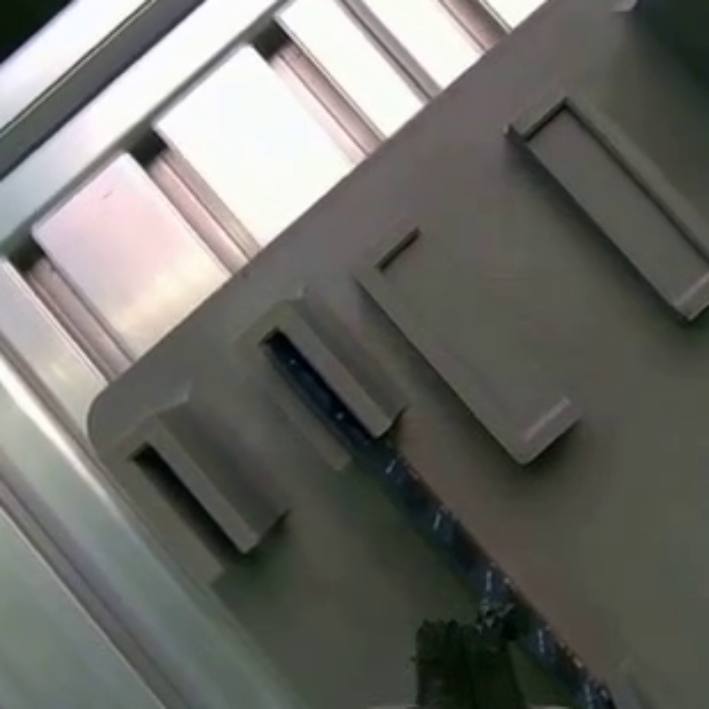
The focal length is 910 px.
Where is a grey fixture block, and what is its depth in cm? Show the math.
Location: (604, 175)
Endpoints: (597, 228), (659, 170)
Size in the image = √((659 - 597)² + (228 - 170)²) = 85 px
Physical size ≈ 1.8 cm
Depth = focal length · physical size / size in the image = 910 · 1.8 / 85 = 19.3 cm
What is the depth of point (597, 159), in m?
0.199
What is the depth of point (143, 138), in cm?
22.4
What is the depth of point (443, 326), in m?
0.199
